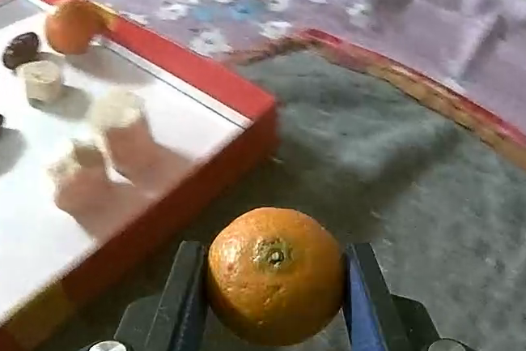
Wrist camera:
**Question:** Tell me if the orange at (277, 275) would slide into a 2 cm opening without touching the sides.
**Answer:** No.

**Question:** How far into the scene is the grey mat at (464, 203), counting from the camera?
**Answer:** I'd estimate 8.8 in.

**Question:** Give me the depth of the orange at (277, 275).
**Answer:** The orange at (277, 275) sits about 4.1 in away.

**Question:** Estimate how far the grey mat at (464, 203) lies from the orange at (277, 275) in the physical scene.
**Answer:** They're about 6.0 in apart.

